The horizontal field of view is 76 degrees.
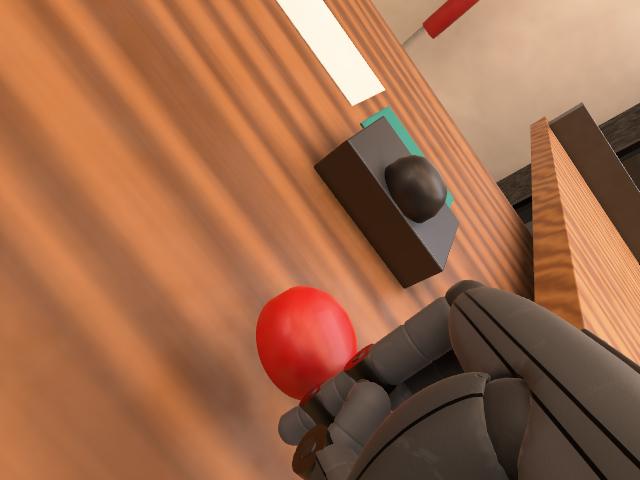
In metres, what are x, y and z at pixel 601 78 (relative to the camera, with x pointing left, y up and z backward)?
(-1.693, 0.971, -2.480)

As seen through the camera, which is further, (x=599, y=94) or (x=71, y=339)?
(x=599, y=94)

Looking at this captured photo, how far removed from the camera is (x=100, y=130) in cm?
21.0

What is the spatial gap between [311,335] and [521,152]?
3.07 meters

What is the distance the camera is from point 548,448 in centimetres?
6.1

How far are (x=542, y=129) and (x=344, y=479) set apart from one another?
1.32 m

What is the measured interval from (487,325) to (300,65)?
0.38 meters

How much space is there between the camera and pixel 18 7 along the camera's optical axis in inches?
8.21

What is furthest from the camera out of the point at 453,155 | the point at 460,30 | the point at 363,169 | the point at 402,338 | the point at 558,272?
the point at 460,30

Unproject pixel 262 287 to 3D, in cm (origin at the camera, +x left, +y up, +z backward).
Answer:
(3.3, -2.8, -24.0)

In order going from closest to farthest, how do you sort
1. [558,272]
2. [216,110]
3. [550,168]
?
1. [216,110]
2. [558,272]
3. [550,168]

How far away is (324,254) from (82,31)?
7.78 inches

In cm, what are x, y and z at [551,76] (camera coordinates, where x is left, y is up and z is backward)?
(-144.6, 102.2, -257.8)

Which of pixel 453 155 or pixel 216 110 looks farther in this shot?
pixel 453 155

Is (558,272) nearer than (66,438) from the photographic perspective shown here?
No

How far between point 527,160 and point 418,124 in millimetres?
2613

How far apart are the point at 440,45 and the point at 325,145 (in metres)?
2.79

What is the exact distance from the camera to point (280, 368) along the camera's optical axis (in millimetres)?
161

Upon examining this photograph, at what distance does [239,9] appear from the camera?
1.220 ft

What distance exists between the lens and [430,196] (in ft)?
1.04

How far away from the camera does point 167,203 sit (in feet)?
0.72

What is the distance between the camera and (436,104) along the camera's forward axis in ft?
2.37

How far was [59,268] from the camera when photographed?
167 mm
